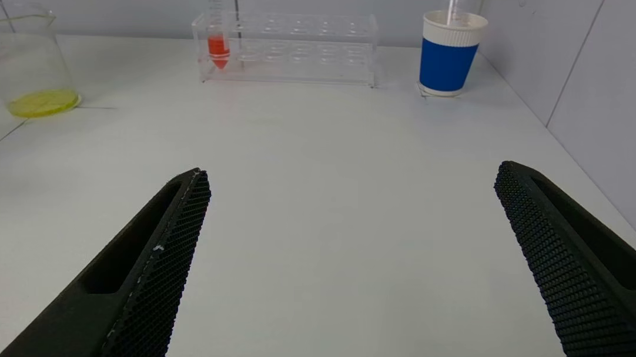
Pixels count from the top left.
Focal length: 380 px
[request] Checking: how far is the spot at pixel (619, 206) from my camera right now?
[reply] 33.2cm
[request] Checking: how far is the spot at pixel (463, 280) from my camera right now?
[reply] 26.4cm
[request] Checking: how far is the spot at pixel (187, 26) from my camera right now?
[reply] 67.4cm
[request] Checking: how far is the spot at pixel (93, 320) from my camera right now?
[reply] 6.9cm
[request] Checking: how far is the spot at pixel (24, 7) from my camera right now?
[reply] 43.5cm
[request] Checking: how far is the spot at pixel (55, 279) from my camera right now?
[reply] 25.7cm
